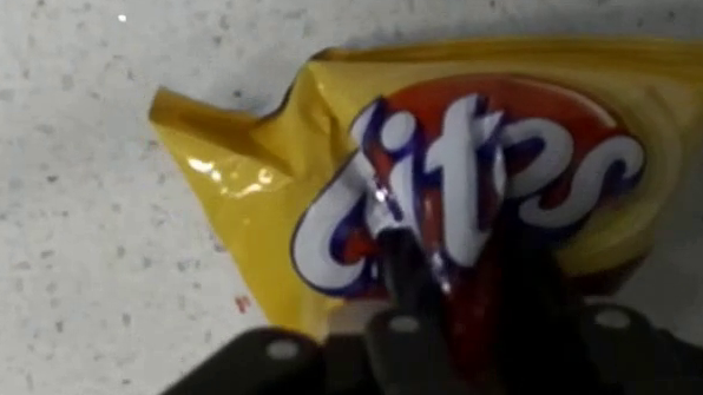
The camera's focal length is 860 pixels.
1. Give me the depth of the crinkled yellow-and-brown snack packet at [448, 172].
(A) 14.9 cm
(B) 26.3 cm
A
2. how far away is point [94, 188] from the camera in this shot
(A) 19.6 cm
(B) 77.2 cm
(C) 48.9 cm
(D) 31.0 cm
A
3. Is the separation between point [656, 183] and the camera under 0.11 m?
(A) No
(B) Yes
A
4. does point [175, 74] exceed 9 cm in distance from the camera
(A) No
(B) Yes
B
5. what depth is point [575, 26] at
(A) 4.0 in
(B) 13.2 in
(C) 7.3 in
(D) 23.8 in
C
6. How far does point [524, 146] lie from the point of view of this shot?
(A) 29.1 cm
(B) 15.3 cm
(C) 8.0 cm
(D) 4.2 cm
B
